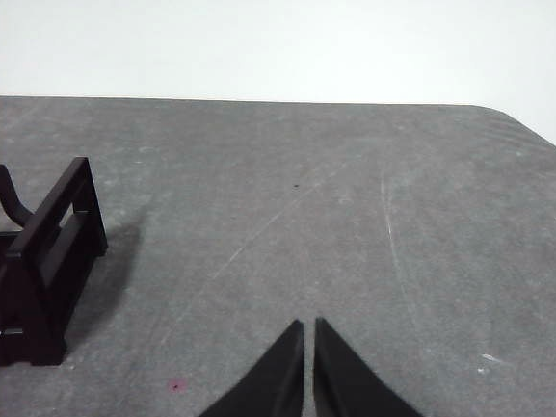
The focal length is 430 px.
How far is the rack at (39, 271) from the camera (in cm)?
25.1
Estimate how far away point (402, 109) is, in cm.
70.3
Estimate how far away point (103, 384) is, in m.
0.243
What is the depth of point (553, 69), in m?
0.687
